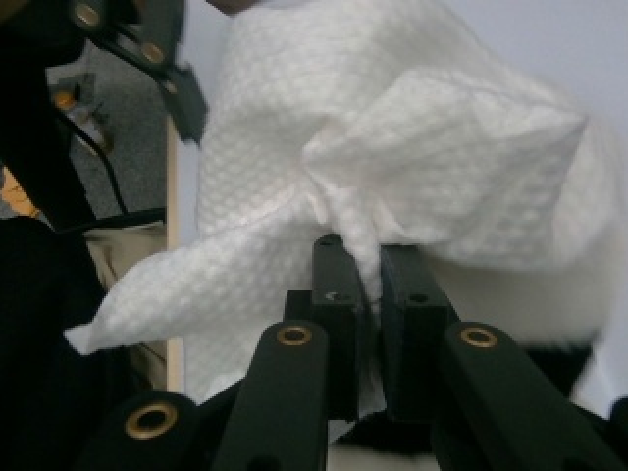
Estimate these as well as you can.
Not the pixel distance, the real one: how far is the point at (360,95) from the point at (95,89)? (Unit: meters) 1.525
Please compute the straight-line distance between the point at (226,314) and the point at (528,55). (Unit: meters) 0.363
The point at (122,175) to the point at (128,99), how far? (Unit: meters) 0.301
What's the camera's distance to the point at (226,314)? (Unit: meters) 0.104
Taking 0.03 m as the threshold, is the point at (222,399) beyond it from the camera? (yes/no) yes
